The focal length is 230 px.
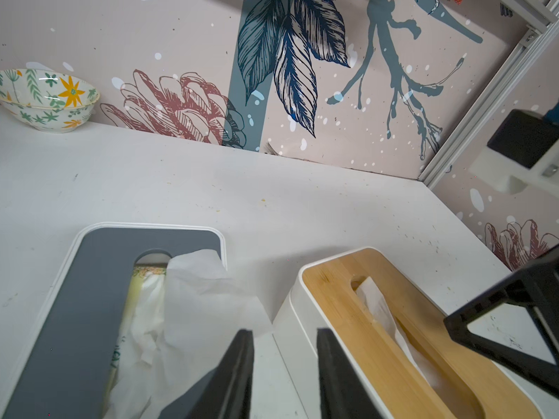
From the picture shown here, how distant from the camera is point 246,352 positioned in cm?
8.3

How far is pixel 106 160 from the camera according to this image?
0.367 m

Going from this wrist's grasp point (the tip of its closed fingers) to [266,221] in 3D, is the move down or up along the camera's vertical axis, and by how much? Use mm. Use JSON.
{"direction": "up", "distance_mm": 30}

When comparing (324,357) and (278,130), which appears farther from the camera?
(278,130)

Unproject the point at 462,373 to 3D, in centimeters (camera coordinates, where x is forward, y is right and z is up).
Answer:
(16.6, 13.1, -11.0)

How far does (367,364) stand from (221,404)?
0.450ft

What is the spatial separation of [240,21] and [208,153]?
230 mm

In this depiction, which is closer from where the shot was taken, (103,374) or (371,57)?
(103,374)

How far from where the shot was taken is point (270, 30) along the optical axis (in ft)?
1.441

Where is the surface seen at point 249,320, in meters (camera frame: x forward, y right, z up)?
(0.144, -0.018, -0.062)

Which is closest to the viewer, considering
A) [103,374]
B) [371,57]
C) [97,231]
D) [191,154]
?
[103,374]

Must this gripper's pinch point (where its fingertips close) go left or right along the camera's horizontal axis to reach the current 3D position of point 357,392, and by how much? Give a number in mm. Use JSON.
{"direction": "right", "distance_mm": 17}

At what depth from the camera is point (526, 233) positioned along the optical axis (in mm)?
544

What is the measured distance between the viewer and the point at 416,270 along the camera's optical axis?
409 mm

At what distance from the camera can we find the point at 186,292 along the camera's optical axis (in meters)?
0.178

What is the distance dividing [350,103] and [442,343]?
0.526 metres

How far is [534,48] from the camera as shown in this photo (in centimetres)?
52.3

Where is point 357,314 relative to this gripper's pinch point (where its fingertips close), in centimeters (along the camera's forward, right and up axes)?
(9.5, 6.0, -3.1)

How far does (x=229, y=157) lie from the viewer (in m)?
0.479

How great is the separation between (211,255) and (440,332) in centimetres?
20.8

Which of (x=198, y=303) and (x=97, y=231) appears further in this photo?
(x=97, y=231)

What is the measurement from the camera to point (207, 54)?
17.19 inches

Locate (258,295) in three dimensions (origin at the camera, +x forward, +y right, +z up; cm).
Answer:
(28.4, -2.5, -9.6)

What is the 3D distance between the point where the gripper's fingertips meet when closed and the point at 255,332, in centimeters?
4.9

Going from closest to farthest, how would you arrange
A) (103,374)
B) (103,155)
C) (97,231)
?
1. (103,374)
2. (97,231)
3. (103,155)

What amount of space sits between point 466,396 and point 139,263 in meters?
0.270

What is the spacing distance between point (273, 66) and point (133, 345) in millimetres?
485
